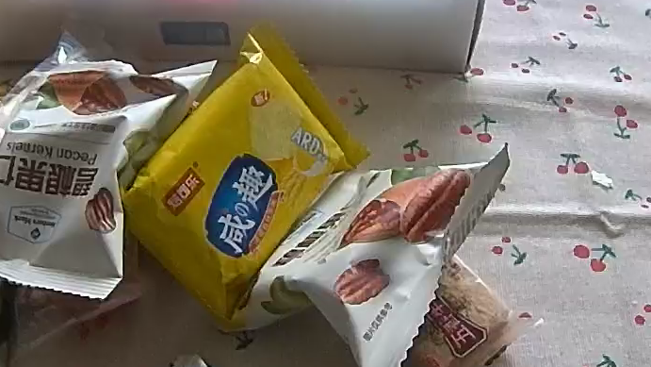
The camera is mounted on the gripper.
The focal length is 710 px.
Is the horizontal gap from the yellow packet at <224, 189> to the right edge bigger than half the image width?
yes
Reading the scene right to left like a line of text, which comes first, the white pecan snack packet at <370, 248> or the yellow packet at <224, 189>?
the white pecan snack packet
